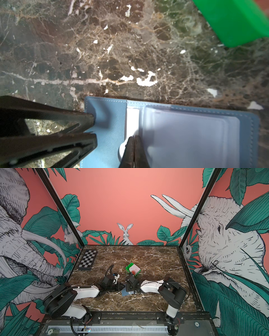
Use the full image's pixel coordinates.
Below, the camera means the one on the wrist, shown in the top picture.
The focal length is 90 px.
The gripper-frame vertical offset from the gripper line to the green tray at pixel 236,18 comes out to 0.096 m up.
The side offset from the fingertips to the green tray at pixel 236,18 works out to 0.057 m to the right.
